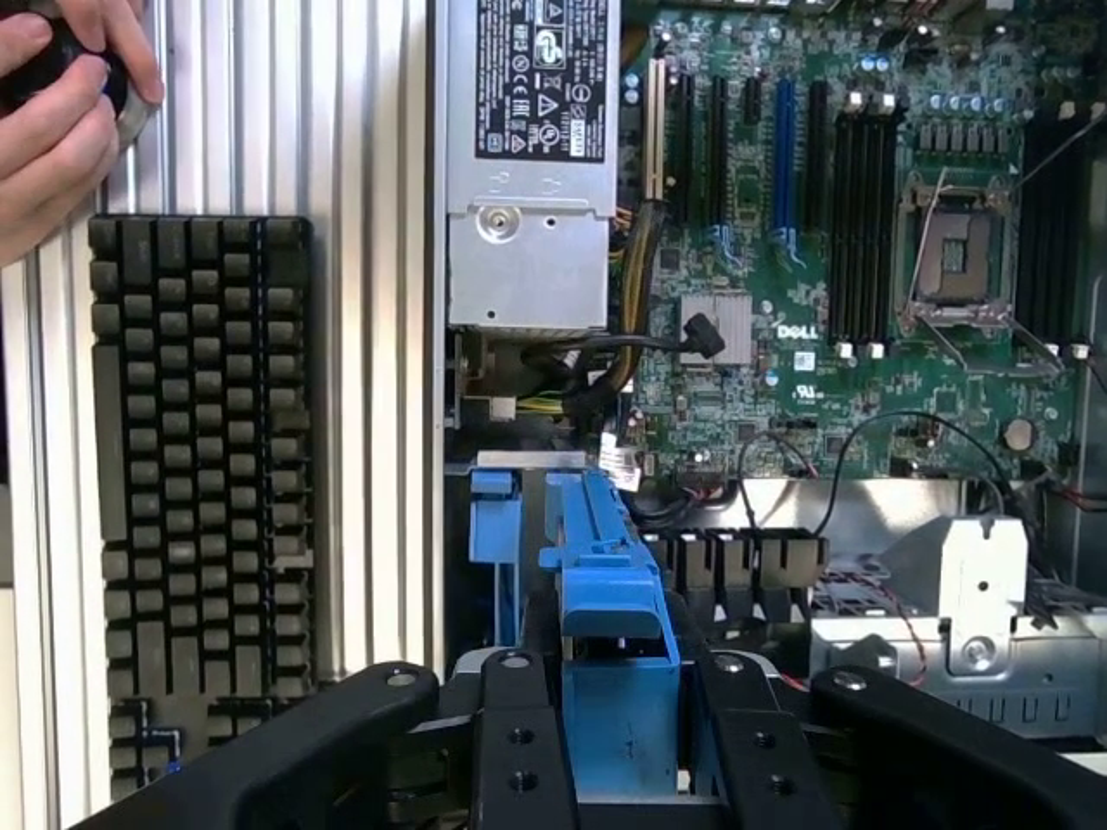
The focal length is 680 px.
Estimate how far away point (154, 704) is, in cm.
41.3
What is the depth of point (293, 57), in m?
0.41
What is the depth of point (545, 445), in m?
0.34
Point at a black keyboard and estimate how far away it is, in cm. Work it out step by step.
Pixel: (201, 298)
Edges: (100, 506), (310, 504)
Apparent size = √((310 − 100)² + (506 − 504)²) = 210 px
True size ≈ 12.0 cm
Depth = focal length × true size ÷ apparent size = 680 × 12.0 ÷ 210 = 38.9 cm
